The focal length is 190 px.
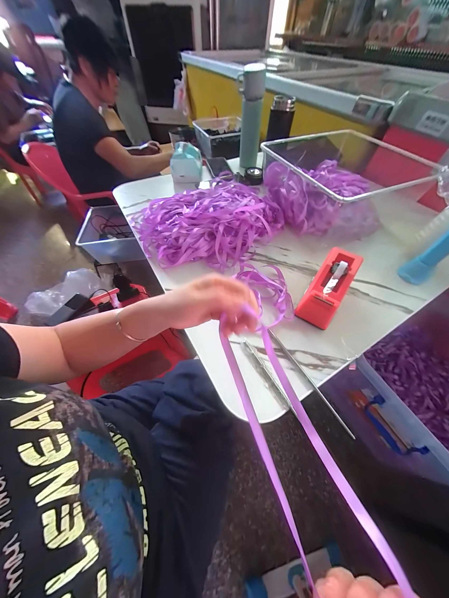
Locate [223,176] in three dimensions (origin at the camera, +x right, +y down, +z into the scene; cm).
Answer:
(-0.2, -41.5, 65.6)

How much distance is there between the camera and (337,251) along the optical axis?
0.372 meters

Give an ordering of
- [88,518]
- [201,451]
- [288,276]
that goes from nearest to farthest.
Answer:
[88,518]
[201,451]
[288,276]

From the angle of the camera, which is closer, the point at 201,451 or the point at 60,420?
the point at 60,420

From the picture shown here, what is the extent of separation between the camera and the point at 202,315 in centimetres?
21.8

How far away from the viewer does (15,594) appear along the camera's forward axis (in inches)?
4.44

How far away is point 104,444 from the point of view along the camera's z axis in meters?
0.204

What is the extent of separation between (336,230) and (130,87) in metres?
1.430

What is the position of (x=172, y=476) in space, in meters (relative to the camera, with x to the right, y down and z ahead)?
(-0.086, 0.291, 0.319)

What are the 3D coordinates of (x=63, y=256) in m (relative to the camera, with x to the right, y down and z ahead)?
(-1.180, -0.313, 1.430)

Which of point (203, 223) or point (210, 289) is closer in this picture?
point (210, 289)

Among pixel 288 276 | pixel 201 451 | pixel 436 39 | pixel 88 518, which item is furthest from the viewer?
pixel 436 39

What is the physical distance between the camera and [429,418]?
0.484 m

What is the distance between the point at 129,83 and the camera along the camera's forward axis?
1.049m

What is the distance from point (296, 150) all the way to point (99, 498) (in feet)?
3.117

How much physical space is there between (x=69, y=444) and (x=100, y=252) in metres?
0.894

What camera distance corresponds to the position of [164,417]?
37.1 centimetres

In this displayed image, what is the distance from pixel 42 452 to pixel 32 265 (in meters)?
1.736

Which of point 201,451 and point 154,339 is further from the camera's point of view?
point 154,339

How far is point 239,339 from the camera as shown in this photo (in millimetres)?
337

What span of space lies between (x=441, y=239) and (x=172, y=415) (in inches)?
23.72

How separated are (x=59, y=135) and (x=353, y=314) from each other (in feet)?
4.704

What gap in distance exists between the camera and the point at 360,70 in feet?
3.798
